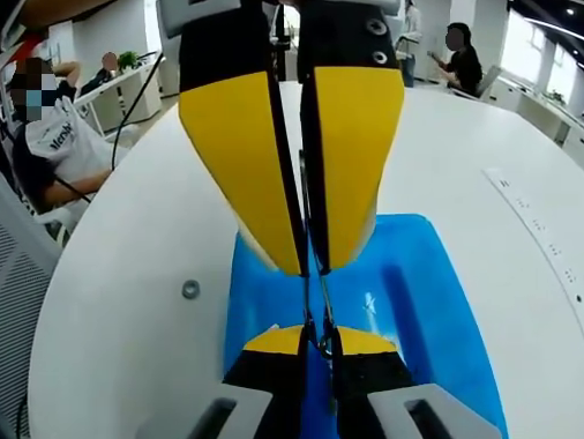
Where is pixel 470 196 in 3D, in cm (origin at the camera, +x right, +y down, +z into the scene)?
(21.0, -2.7, 23.3)

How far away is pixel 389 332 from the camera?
139mm

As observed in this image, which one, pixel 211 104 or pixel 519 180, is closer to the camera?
pixel 211 104

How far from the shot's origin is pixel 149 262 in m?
0.19

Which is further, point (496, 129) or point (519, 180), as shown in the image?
point (496, 129)

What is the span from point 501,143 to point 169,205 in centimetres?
59.2

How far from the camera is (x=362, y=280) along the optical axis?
16.9 cm

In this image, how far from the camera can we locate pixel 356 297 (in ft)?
0.53

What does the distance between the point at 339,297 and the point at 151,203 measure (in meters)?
0.23

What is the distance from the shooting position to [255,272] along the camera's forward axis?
15.4 cm

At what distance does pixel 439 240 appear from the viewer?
0.13 metres

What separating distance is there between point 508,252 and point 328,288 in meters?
0.19

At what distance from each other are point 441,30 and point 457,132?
448.8 cm

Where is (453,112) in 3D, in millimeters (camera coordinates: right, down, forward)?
(378, -261, 451)

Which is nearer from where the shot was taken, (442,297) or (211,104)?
(211,104)

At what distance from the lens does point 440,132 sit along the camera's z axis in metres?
0.36

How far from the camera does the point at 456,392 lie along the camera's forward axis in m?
0.08

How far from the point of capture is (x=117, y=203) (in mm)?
256

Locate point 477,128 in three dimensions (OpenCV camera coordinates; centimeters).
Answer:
(39.5, -20.1, 38.9)

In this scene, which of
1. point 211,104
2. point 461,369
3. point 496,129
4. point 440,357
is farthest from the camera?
point 496,129

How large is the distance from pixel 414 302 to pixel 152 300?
19.7 centimetres

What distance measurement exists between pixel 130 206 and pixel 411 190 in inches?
12.93

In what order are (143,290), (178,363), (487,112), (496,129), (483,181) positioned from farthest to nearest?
1. (487,112)
2. (496,129)
3. (483,181)
4. (143,290)
5. (178,363)
